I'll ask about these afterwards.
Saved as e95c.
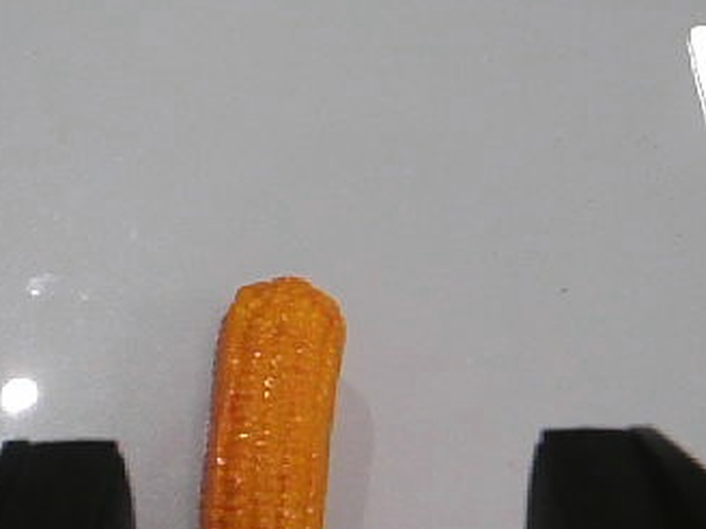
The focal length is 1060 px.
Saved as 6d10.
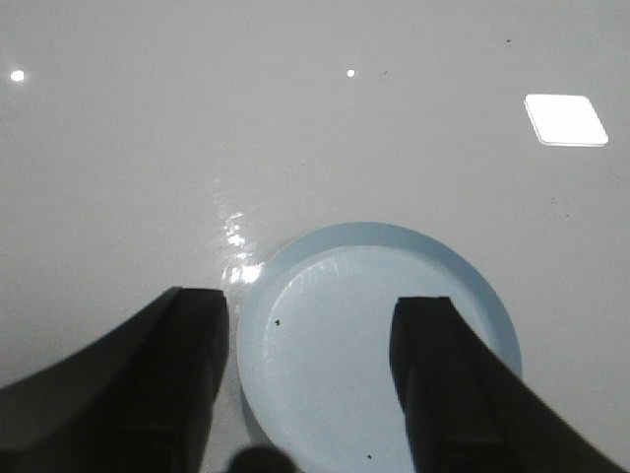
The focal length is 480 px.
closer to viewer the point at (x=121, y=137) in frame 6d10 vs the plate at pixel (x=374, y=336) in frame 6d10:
The plate at pixel (x=374, y=336) in frame 6d10.
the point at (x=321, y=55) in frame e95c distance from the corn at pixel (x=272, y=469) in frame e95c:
25.3 cm.
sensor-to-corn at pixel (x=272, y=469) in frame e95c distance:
34.4 cm.
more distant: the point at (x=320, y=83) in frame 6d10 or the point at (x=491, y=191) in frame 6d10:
The point at (x=320, y=83) in frame 6d10.
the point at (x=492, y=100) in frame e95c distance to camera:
51.9 cm.
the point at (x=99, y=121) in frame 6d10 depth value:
45.6 cm.
